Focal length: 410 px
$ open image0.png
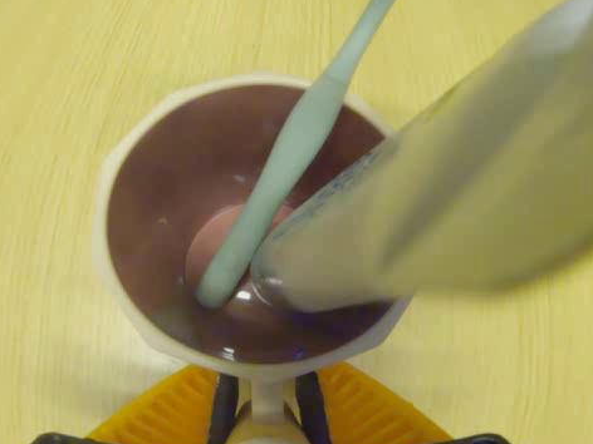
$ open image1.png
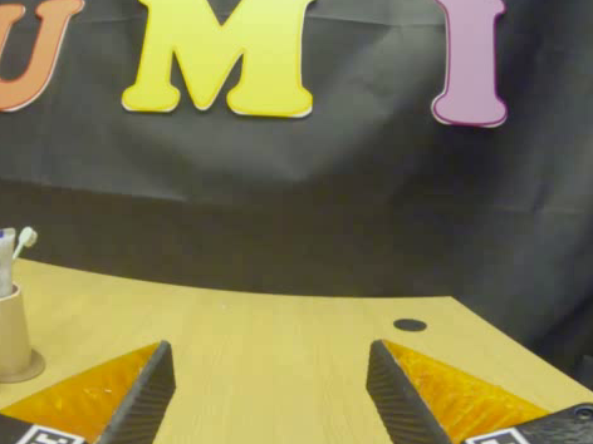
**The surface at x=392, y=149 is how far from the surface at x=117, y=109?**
~19.9 inches

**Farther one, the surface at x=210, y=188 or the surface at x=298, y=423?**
That would be the surface at x=210, y=188.

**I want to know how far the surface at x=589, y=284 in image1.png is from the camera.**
Approximately 27.6 inches.

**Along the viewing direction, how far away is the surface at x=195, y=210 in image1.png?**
Close to 27.3 inches.

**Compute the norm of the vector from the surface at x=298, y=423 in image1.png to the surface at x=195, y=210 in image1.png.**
My estimate is 18.1 inches.

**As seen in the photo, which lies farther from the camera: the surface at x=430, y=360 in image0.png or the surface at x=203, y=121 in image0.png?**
Looks like the surface at x=430, y=360 in image0.png.

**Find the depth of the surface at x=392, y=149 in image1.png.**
26.5 inches from the camera.

